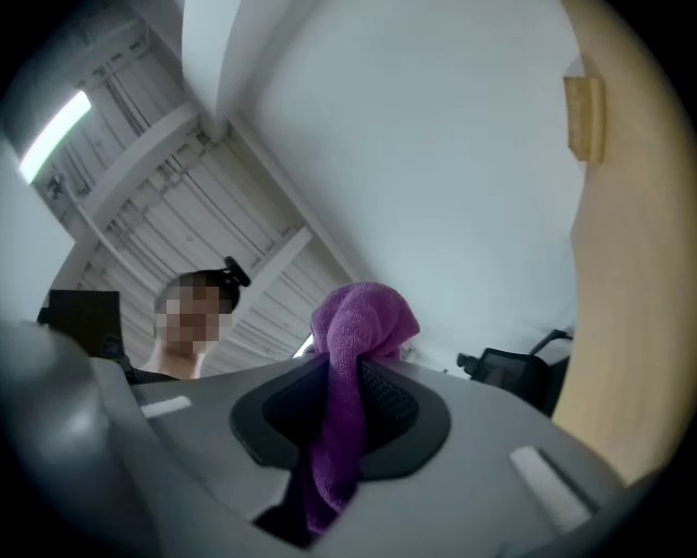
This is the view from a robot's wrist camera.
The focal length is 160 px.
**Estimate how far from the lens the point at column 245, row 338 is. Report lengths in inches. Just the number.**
65.6

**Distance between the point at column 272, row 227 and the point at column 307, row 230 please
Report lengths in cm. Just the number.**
39.2

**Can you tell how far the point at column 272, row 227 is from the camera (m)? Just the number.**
1.628

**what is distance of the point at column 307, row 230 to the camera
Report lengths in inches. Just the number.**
63.8

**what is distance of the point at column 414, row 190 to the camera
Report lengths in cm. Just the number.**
74.0

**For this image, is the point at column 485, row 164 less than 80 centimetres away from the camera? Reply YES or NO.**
YES

